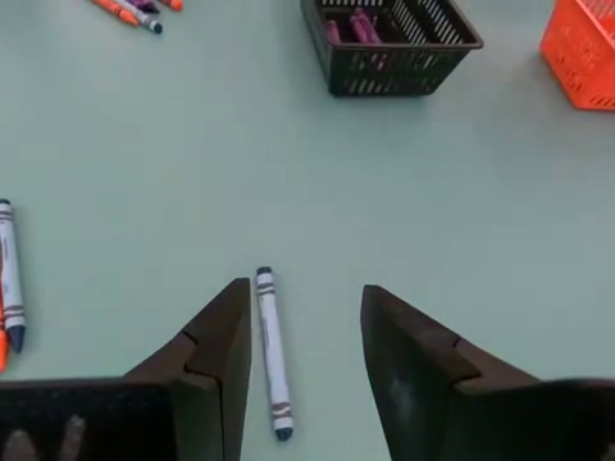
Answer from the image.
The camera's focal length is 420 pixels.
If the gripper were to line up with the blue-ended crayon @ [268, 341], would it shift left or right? left
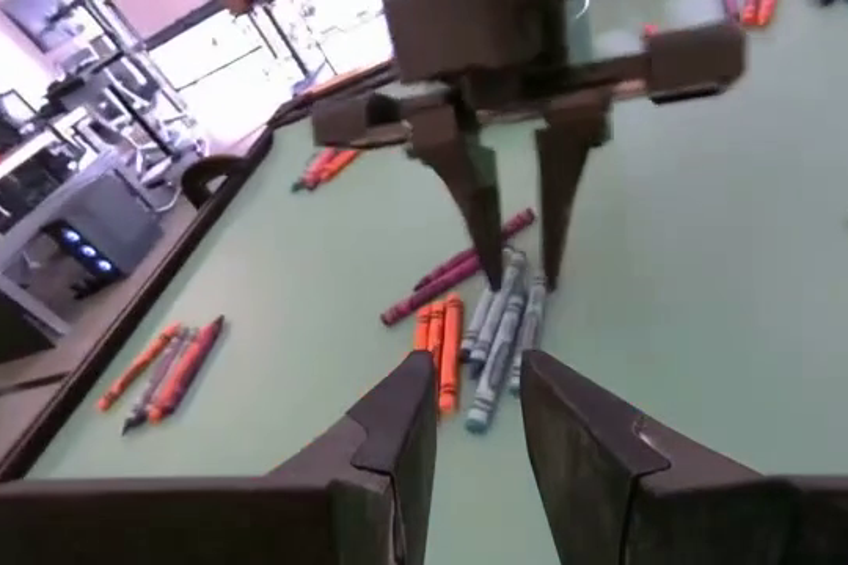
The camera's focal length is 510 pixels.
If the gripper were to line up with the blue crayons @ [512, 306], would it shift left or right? right
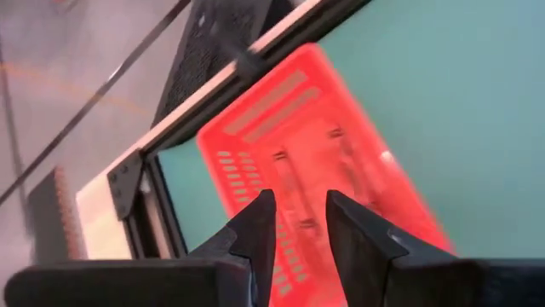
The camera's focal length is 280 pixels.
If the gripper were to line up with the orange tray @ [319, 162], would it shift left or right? right
